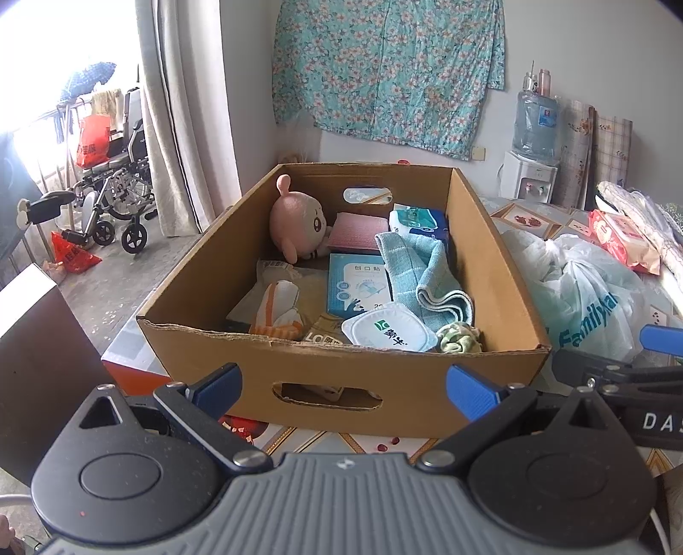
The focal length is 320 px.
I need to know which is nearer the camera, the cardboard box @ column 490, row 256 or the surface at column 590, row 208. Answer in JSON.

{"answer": "cardboard box @ column 490, row 256"}

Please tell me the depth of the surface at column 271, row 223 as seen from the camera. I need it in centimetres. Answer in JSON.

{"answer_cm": 41.0}

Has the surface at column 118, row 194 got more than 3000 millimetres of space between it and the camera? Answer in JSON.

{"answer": false}

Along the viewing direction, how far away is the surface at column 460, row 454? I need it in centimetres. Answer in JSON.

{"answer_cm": 6.1}

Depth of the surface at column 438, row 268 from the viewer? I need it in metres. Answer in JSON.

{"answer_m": 0.338}

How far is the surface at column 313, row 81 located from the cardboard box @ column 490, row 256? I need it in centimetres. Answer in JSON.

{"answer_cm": 173.3}

